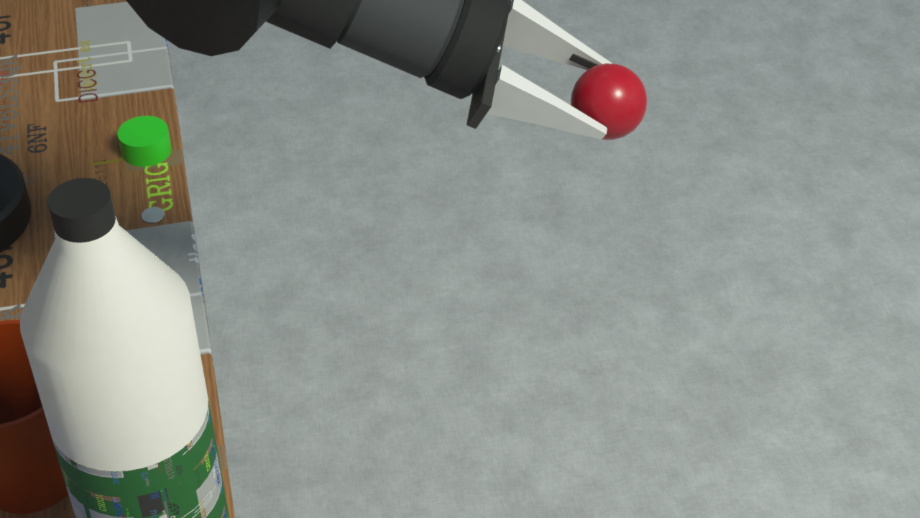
Which one is more distant from the lens: point (440, 85) or the coin at (152, 215)? The coin at (152, 215)
How far is the cylinder at (144, 141) from me, looking through this camera (m)? 1.20 m
Does point (179, 427) or point (903, 221) sit farther from the camera? Point (903, 221)
I'm wondering how far the ball at (611, 98) is from point (179, 427). Answer in m. 0.29 m
Of point (127, 152) and the ball at (611, 98), which one is farther from the camera? Point (127, 152)
What depth does the camera see the bottle at (119, 369) at (m)? 0.73 m
